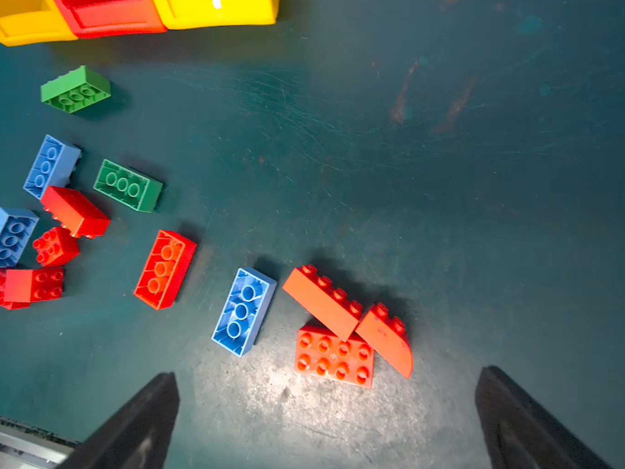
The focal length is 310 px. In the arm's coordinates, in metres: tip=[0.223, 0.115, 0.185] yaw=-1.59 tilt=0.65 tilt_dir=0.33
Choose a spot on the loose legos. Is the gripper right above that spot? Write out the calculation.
Loose legos: pixel (164, 270)
Where the gripper would land: (359, 312)
Error right in the image ≈ -0.191 m
Error up in the image ≈ 0.029 m
Image right, in the arm's axes = (cos(yaw), sin(yaw)) = (cos(-1.59), sin(-1.59)) = (-0.019, -1.000)
Image up, in the arm's axes = (-sin(yaw), cos(yaw)) = (1.000, -0.019)
Move = error right × image right + error up × image up = -0.191 × (-0.019, -1.000) + 0.029 × (1.000, -0.019) = (0.033, 0.190) m
Goal = tip + move = (0.223, 0.115) + (0.033, 0.190) = (0.256, 0.305) m
Distance to move = √(0.033² + 0.190²) = 0.193 m
Lined up (within 0.02 m)? 0.193 ≥ 0.02, so no
